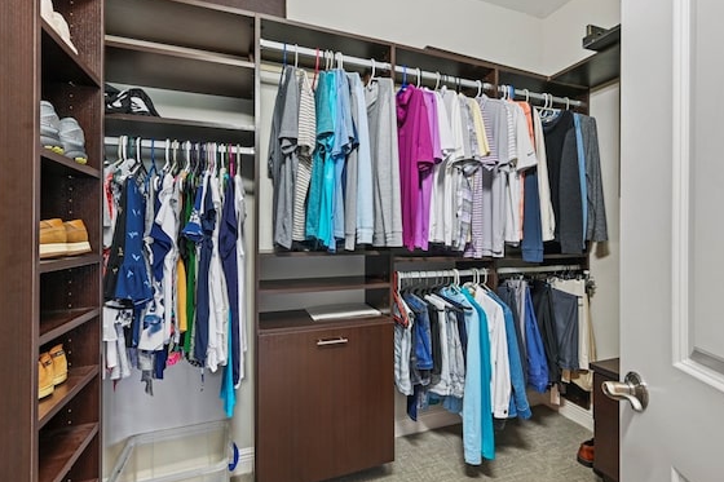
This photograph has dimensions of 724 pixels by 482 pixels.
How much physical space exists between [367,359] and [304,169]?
0.91 m

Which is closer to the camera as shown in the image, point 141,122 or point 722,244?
point 722,244

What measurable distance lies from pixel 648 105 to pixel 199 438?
2.10 m

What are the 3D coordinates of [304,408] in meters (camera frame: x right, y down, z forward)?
(-0.25, 0.73, 1.53)

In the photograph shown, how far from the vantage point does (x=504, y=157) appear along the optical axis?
1.78 metres

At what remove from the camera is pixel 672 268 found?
21.4 inches

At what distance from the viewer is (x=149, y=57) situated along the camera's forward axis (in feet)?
4.74

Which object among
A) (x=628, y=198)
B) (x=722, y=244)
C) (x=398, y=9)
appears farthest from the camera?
(x=398, y=9)

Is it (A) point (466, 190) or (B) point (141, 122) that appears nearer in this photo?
(B) point (141, 122)

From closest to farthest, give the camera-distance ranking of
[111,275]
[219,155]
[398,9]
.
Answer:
[111,275]
[219,155]
[398,9]

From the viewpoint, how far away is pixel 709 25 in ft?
1.61

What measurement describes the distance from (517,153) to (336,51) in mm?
1048

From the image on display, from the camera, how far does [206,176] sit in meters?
1.46

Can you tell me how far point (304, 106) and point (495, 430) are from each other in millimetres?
2129

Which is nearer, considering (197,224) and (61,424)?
(61,424)

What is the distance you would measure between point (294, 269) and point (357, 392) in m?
0.70

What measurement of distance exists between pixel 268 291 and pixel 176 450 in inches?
37.5

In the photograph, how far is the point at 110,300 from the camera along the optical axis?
4.18 ft

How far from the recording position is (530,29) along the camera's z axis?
2.49m

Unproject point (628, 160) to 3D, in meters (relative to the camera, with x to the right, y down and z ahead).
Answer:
(0.48, -0.14, 0.64)

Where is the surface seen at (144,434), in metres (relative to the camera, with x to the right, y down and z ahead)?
(-1.03, 0.92, 1.65)

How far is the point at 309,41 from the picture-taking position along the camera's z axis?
1.70 metres

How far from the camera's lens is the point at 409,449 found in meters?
2.01
